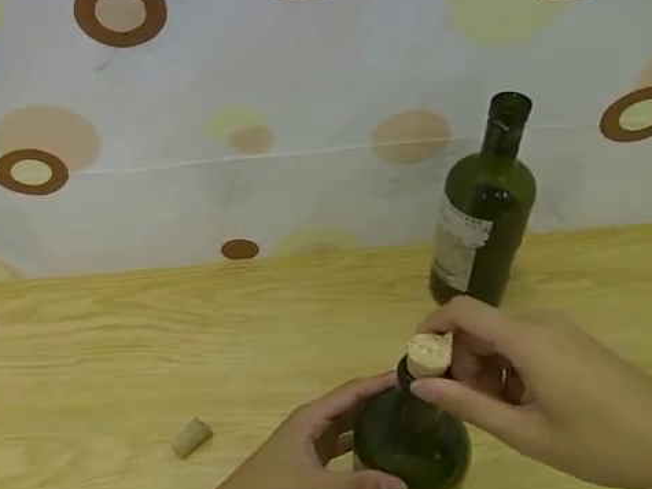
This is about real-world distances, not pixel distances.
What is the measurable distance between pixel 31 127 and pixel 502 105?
0.413m

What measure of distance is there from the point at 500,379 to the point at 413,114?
12.12 inches

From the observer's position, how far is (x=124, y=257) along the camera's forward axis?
770mm

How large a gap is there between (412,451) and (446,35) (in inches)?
13.83

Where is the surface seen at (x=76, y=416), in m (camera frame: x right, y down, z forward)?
(-0.249, 0.190, 0.684)

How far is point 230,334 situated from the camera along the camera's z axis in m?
0.742

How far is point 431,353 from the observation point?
0.381m

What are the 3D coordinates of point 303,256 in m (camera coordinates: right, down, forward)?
(-0.027, 0.013, 0.795)

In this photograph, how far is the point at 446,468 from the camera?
1.577 feet

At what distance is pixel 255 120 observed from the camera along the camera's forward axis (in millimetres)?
616

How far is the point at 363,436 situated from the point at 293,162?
29.9cm

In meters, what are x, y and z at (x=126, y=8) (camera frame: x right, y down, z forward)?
(-0.158, -0.209, 0.507)

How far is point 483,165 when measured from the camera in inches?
23.71

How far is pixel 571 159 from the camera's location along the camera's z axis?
2.387 feet

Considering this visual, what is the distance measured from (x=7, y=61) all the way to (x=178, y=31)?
15.2 cm

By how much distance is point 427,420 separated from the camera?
43.8 centimetres

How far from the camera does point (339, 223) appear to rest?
30.13 inches
